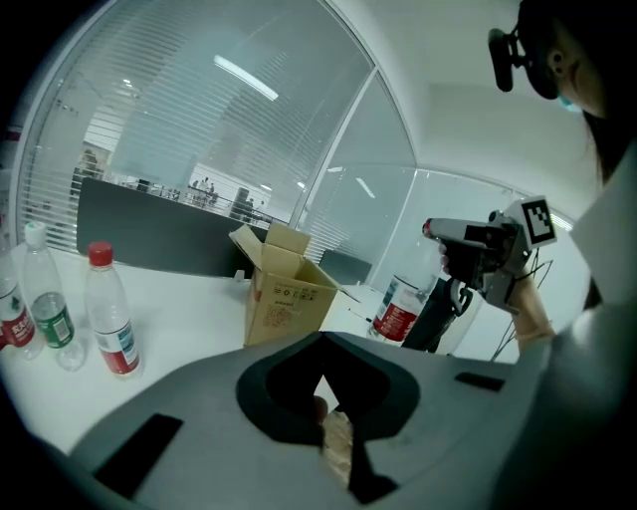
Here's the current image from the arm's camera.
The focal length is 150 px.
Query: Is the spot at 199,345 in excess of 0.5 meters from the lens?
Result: No.
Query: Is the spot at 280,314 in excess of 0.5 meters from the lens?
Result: No.
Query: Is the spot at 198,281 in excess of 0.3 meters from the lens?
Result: Yes.
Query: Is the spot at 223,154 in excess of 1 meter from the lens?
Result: No.
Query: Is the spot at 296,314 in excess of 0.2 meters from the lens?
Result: Yes.
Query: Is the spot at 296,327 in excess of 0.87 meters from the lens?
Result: No.
